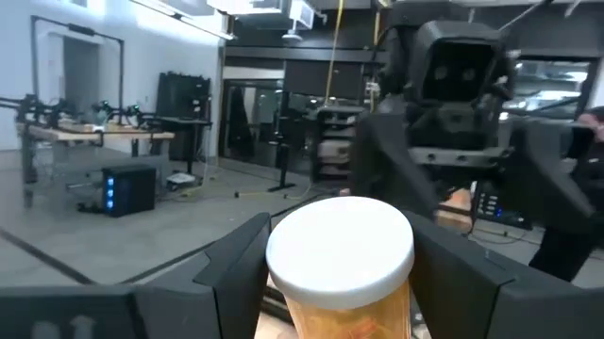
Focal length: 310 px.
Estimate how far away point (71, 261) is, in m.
2.369
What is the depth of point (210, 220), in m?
3.529
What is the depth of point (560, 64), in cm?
413.7
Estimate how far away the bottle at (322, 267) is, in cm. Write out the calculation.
Real span ~ 4.0 cm
Endpoints: (268, 267), (411, 267)
Span in pixels = 411 - 268 = 143 px
Depth = focal length * real span / span in pixels = 310 * 4.0 / 143 = 8.7 cm
